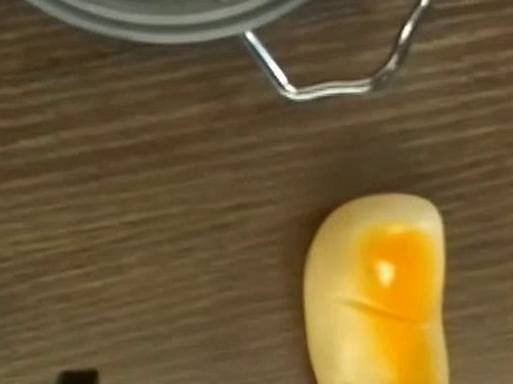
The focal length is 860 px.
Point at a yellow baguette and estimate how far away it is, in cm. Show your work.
Location: (376, 258)
Edge pixels: (317, 381), (447, 376)
Apparent size = sqrt((447 - 317)^2 + (381 - 376)^2) = 130 px
Actual size ≈ 3.2 cm
Distance = focal length * actual size / apparent size = 860 * 3.2 / 130 = 21.2 cm
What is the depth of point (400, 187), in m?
0.21
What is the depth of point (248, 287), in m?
0.22
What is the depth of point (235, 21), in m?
0.17
